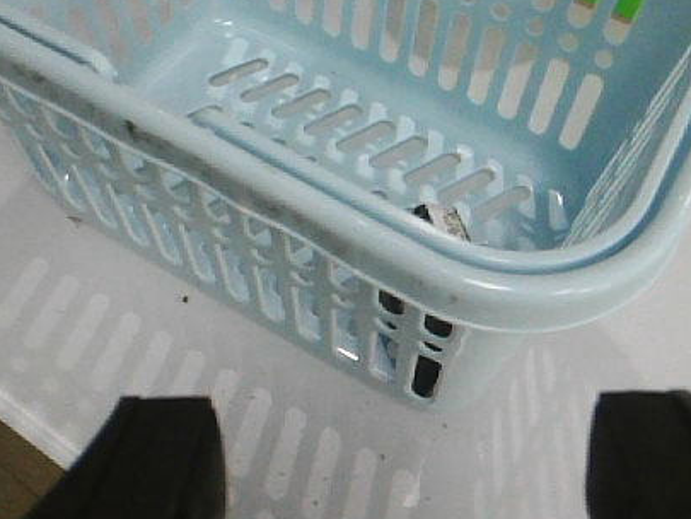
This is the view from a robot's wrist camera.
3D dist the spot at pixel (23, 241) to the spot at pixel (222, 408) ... 14 cm
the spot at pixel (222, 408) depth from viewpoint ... 40 cm
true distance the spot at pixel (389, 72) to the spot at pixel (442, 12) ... 6 cm
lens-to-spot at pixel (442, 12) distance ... 44 cm
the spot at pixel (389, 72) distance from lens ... 49 cm
